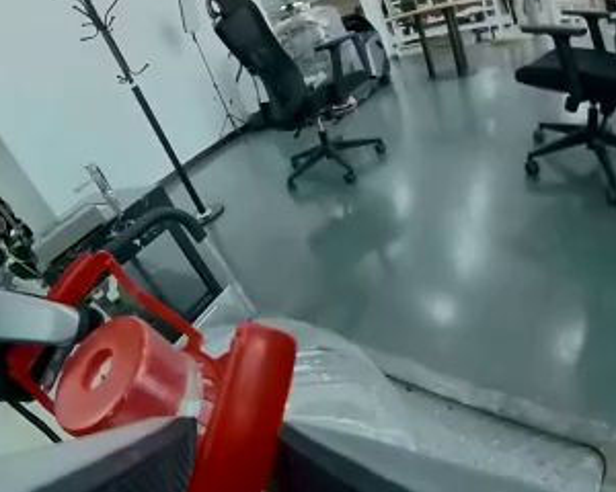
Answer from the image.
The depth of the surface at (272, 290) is 1.2 m.
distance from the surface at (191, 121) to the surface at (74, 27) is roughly 1.6 m
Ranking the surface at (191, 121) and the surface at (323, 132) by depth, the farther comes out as the surface at (191, 121).
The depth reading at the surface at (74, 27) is 1.8 m.
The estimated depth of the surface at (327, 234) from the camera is 1.4 m.
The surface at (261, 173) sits 2.3 m from the camera.
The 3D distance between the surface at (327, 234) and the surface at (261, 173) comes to 1.1 m.
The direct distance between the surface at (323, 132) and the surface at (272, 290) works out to 1.1 m.
